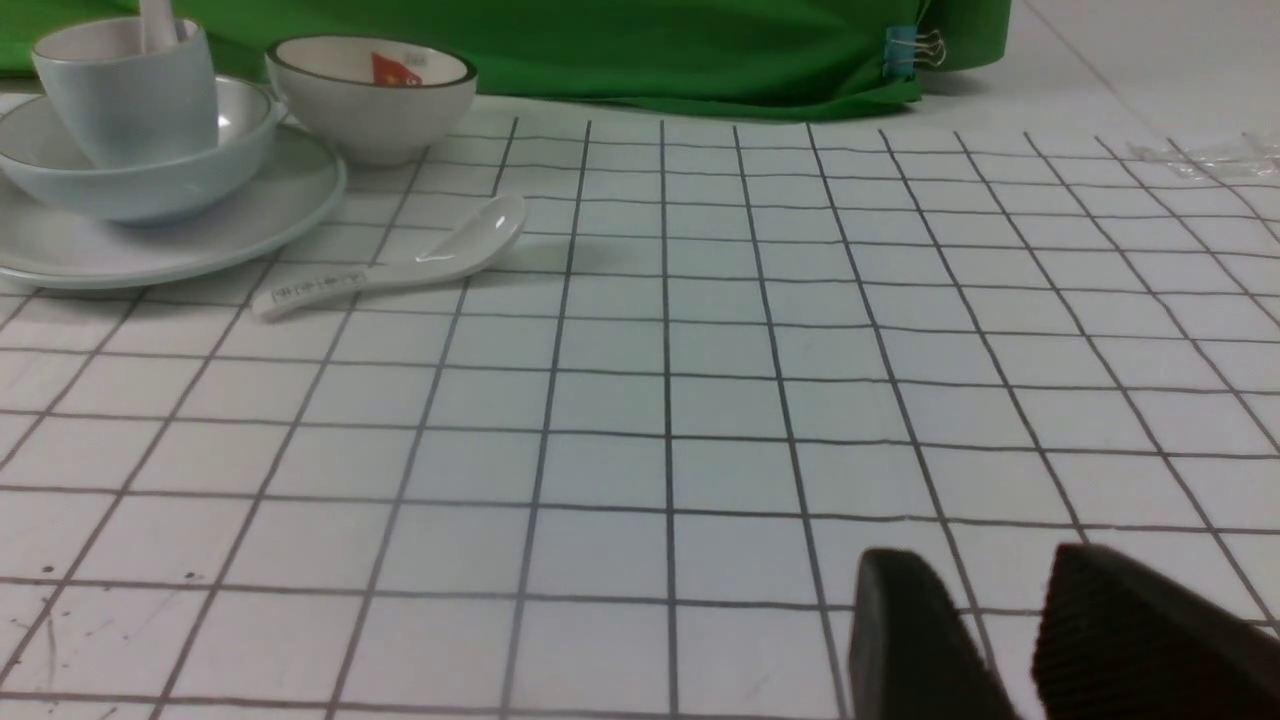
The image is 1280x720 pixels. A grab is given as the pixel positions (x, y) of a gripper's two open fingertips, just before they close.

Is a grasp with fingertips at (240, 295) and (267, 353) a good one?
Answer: No

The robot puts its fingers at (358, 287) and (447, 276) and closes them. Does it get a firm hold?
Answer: No

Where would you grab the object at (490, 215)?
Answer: [[365, 261], [405, 311]]

